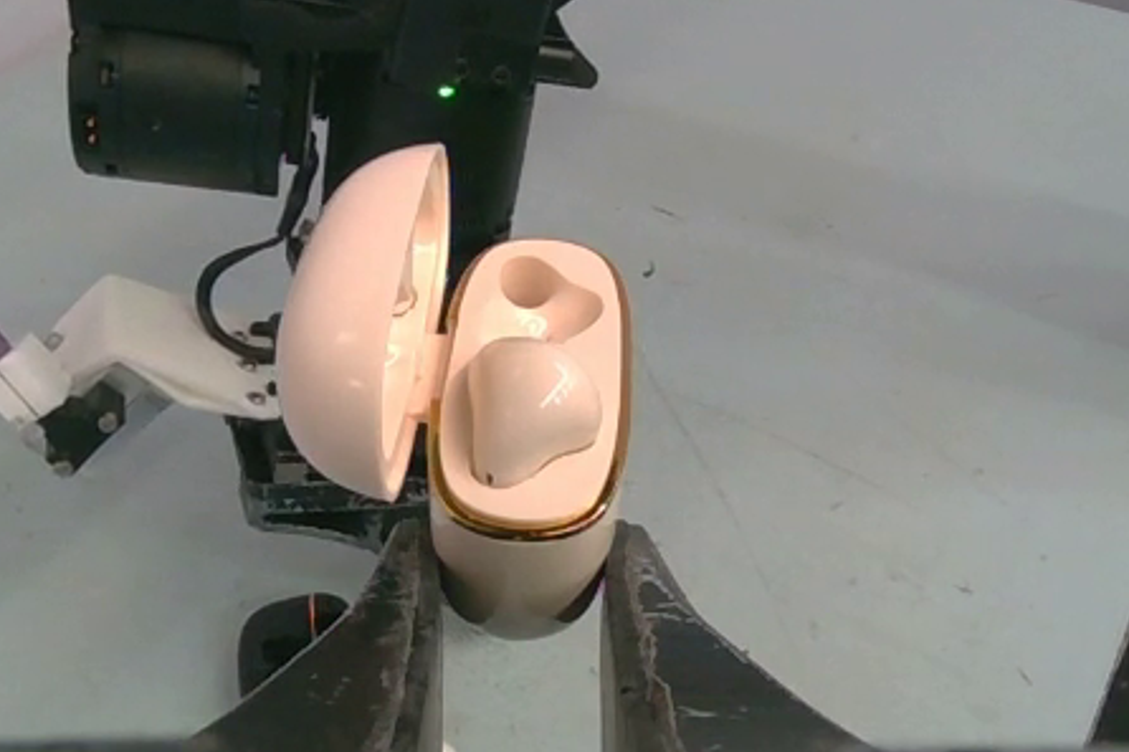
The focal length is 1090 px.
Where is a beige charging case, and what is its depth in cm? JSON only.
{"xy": [520, 578], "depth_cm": 12.0}
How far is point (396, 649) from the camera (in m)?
0.097
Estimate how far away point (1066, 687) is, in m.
0.387
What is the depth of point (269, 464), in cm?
31.2
